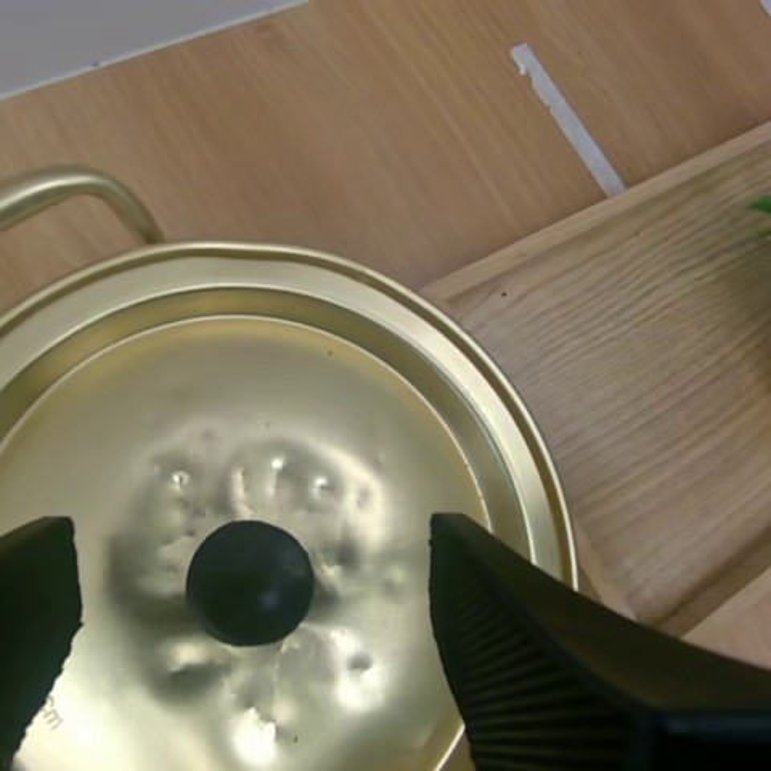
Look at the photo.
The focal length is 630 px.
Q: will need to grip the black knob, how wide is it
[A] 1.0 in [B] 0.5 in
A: A
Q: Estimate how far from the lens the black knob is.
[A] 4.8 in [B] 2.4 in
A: A
